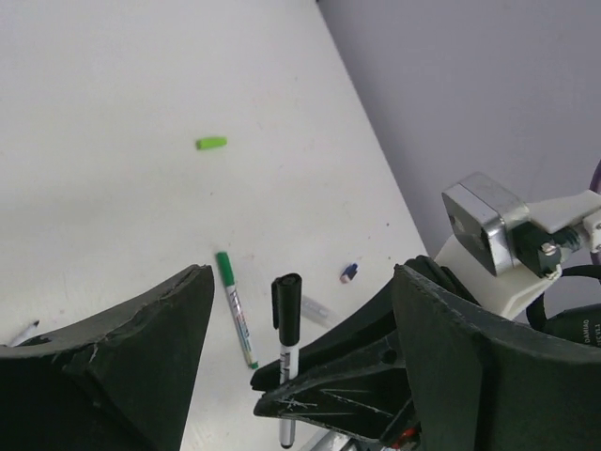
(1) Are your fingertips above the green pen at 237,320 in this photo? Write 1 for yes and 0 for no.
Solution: 1
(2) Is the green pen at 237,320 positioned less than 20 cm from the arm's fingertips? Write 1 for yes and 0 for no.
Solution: 0
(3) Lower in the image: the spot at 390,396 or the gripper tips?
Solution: the spot at 390,396
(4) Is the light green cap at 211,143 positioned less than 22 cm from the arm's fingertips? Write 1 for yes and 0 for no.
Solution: 0
